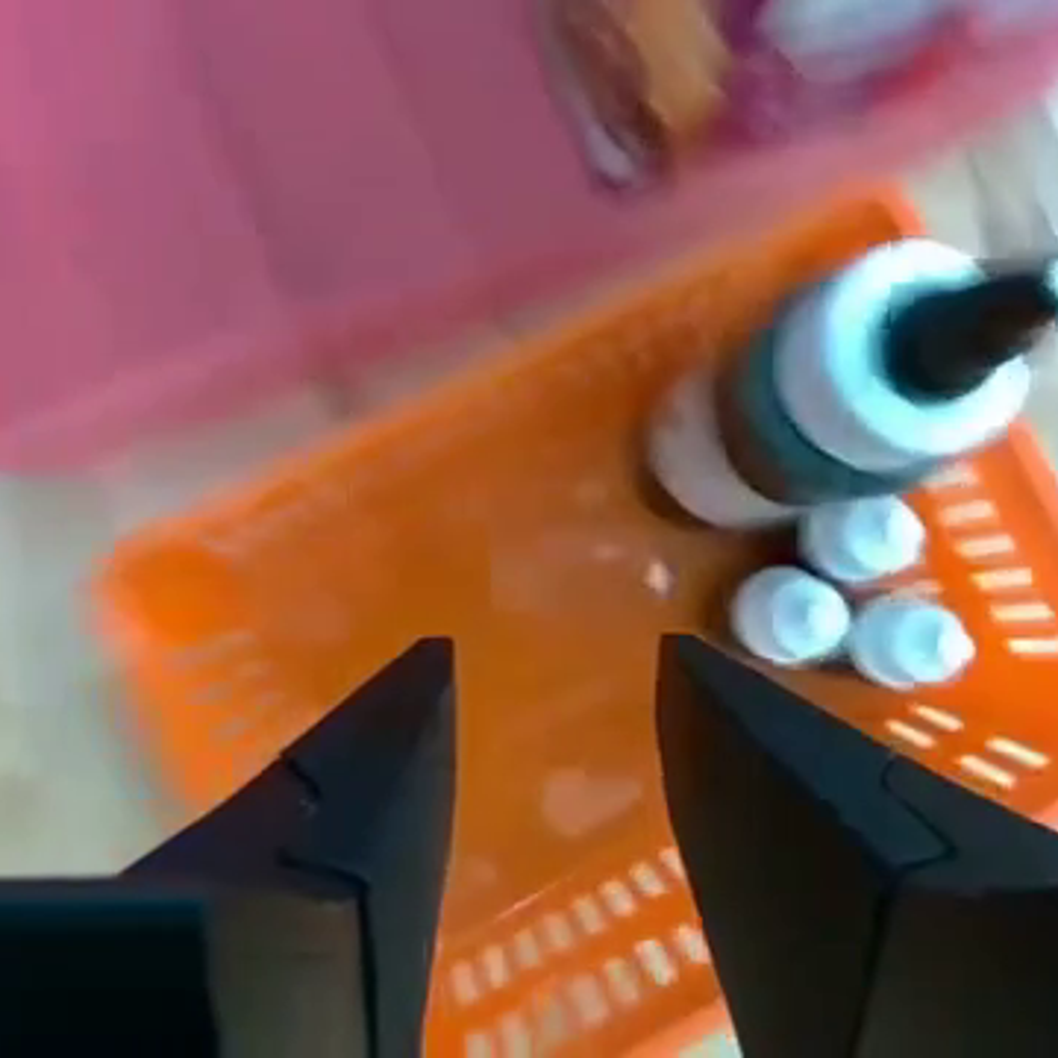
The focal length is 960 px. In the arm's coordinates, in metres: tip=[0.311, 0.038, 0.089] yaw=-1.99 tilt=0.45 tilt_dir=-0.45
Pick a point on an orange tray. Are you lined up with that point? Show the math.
Orange tray: pixel (318, 630)
Spot straight below the gripper: (530, 648)
Offset right in the picture ≈ -0.045 m
Offset up in the picture ≈ 0.004 m
Picture right, in the arm's axes = (cos(yaw), sin(yaw)) = (cos(-1.99), sin(-1.99)) = (-0.407, -0.913)
Picture up, in the arm's axes = (-sin(yaw), cos(yaw)) = (0.913, -0.407)
Move = offset right * picture right + offset up * picture up = -0.045 * (-0.407, -0.913) + 0.004 * (0.913, -0.407) = (0.022, 0.039) m
Goal = tip + move = (0.311, 0.038) + (0.022, 0.039) = (0.333, 0.077) m
Distance to move = sqrt(0.022^2 + 0.039^2) = 0.045 m
Lined up (within 0.02 m)? 0.045 >= 0.02, so no
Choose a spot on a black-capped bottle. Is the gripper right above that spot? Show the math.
Black-capped bottle: pixel (844, 365)
Spot straight below the gripper: (530, 648)
Offset right in the picture ≈ 0.034 m
Offset up in the picture ≈ 0.039 m
Picture right, in the arm's axes = (cos(yaw), sin(yaw)) = (cos(-1.99), sin(-1.99)) = (-0.407, -0.913)
Picture up, in the arm's axes = (-sin(yaw), cos(yaw)) = (0.913, -0.407)
Move = offset right * picture right + offset up * picture up = 0.034 * (-0.407, -0.913) + 0.039 * (0.913, -0.407) = (0.022, -0.047) m
Goal = tip + move = (0.311, 0.038) + (0.022, -0.047) = (0.333, -0.009) m
Distance to move = sqrt(0.022^2 + (-0.047)^2) = 0.052 m
Lined up (within 0.02 m)? 0.052 >= 0.02, so no
